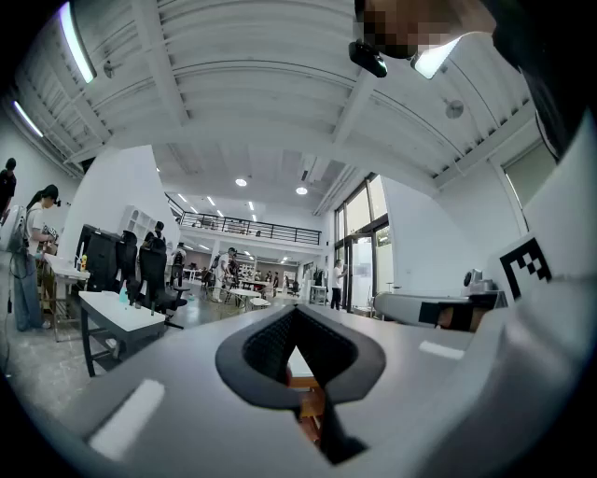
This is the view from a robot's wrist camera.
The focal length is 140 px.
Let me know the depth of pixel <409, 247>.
225.2 centimeters.
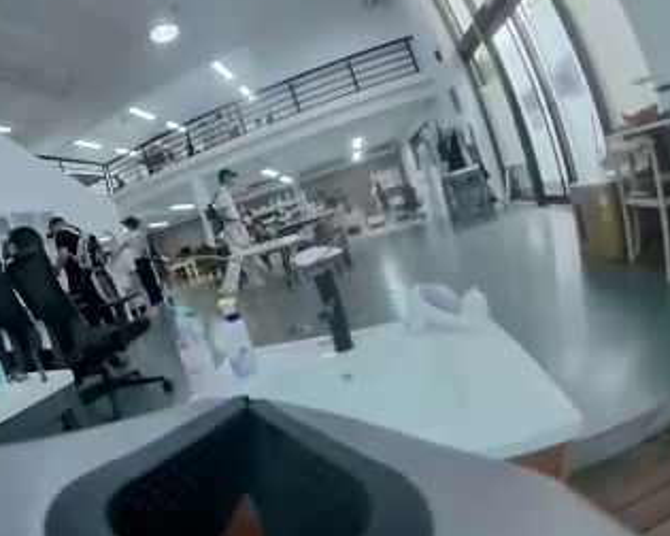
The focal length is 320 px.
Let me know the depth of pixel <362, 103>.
569.6 centimeters.
